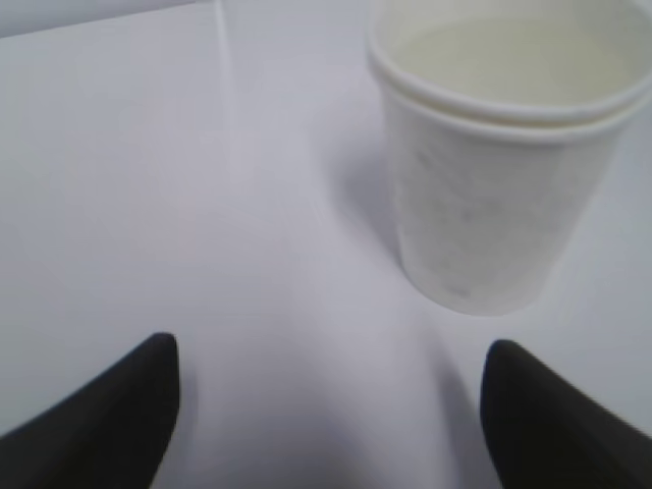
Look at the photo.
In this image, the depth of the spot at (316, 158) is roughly 22.8 centimeters.
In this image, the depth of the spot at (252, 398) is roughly 15.0 centimeters.
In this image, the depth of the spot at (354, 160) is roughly 22.5 centimeters.
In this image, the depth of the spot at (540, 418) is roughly 9.3 centimeters.
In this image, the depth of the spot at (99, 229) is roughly 20.5 centimeters.
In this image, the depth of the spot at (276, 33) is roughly 32.4 centimeters.
